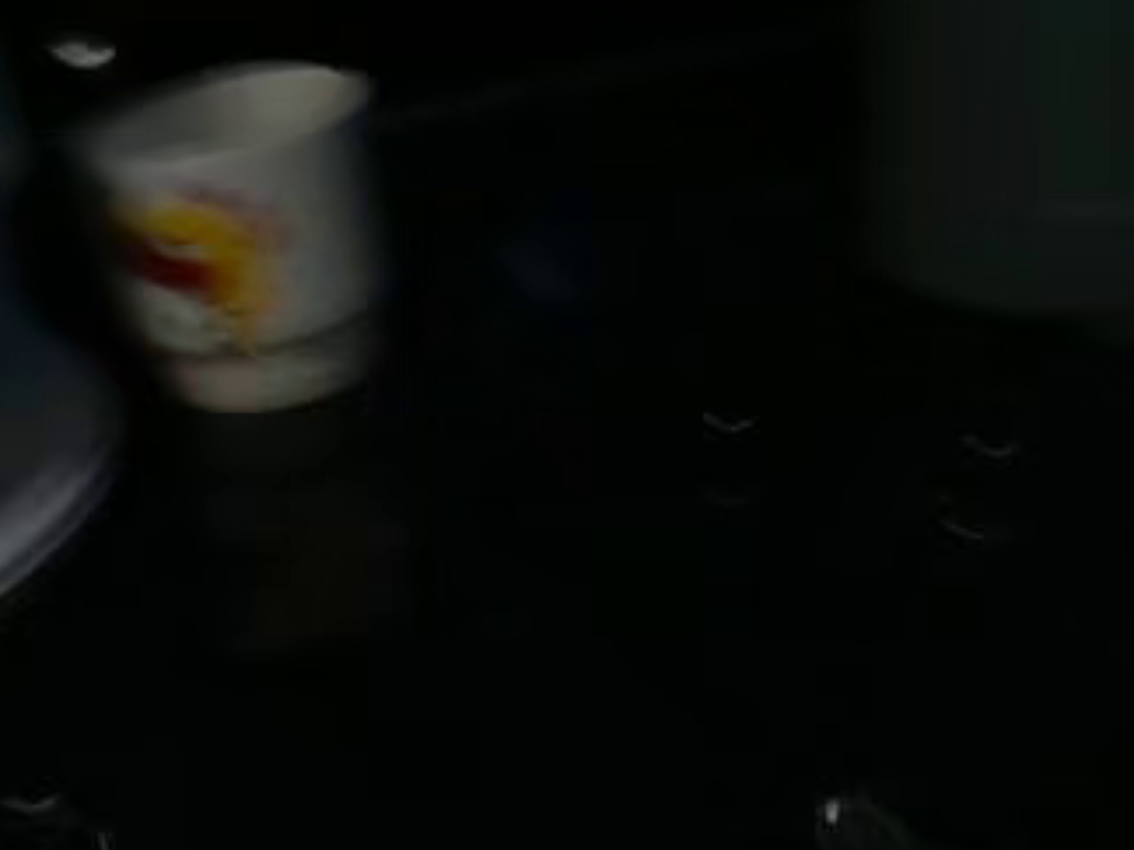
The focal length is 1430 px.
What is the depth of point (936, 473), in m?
0.342
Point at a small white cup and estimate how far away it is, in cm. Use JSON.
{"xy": [232, 176], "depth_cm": 38.9}
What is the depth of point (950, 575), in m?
0.309
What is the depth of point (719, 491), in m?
0.353
